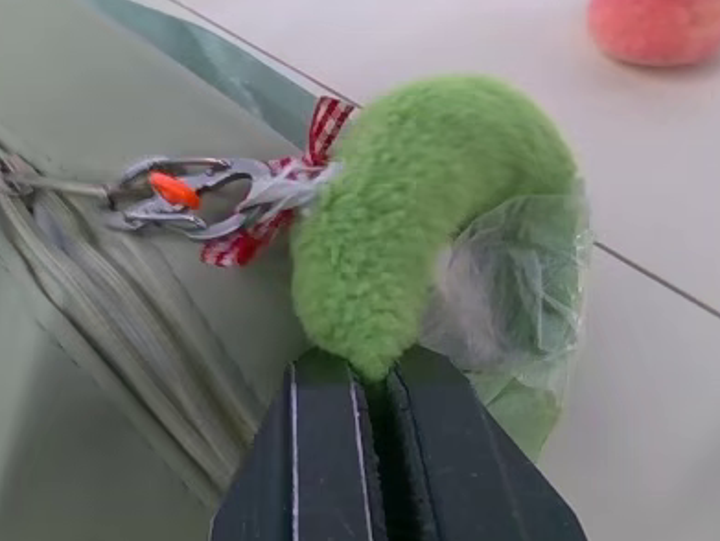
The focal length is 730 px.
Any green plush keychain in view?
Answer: yes
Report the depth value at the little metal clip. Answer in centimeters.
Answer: 10.5 cm
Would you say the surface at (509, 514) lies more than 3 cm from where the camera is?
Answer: yes
